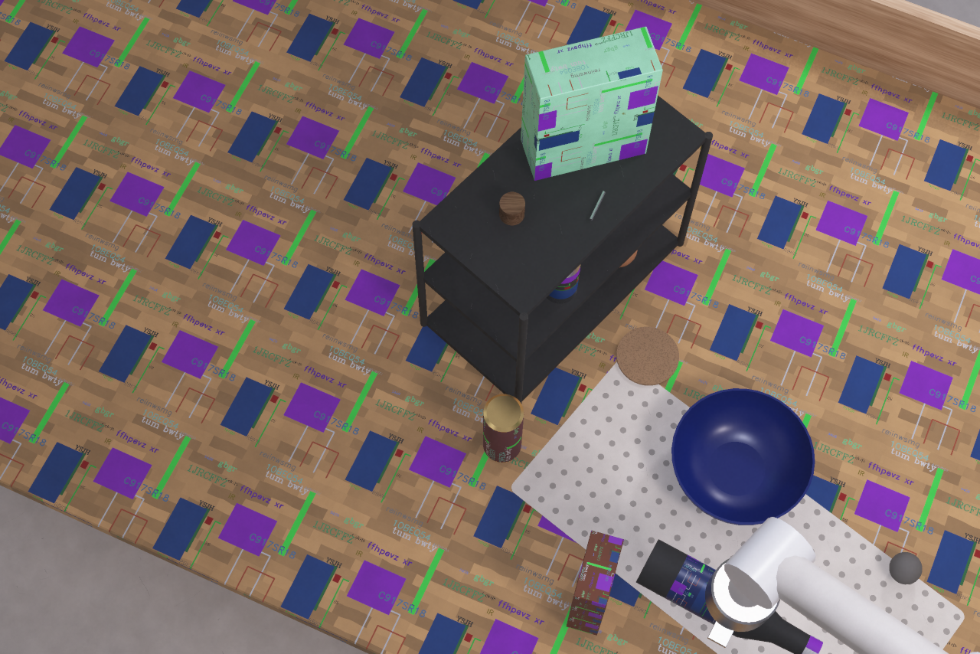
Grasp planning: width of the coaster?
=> 0.09 m
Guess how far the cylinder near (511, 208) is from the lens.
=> 1.95 m
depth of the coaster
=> 2.24 m
